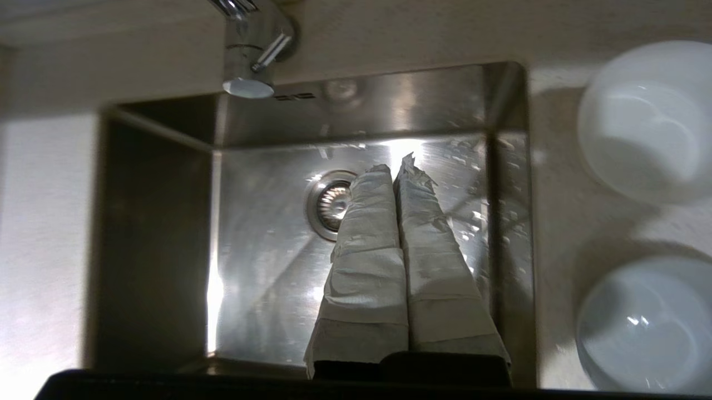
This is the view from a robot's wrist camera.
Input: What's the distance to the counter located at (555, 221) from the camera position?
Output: 12.1 in
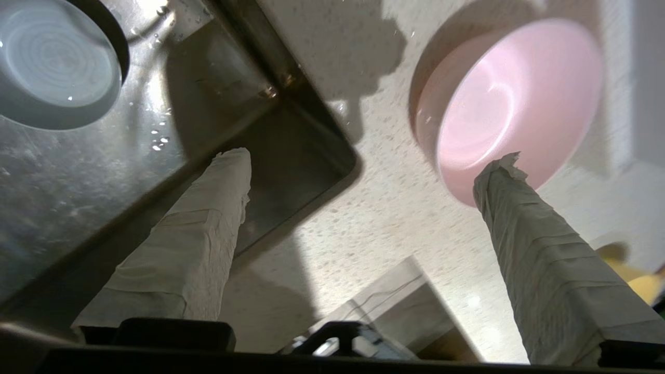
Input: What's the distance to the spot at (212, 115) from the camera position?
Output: 15.9 in
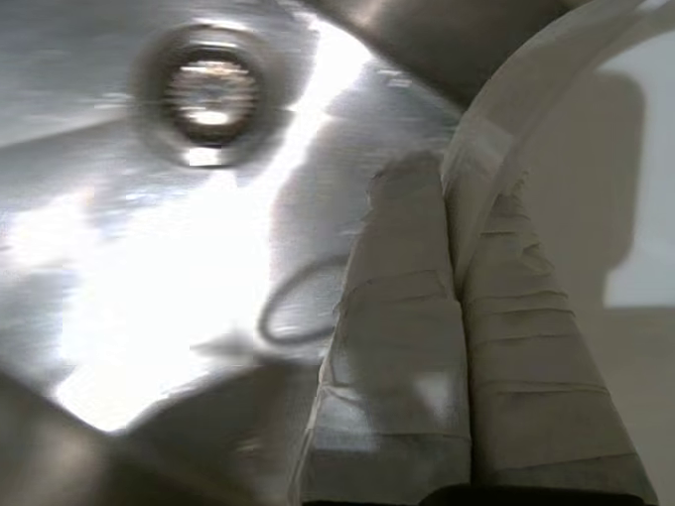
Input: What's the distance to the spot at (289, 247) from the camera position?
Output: 20.7 in
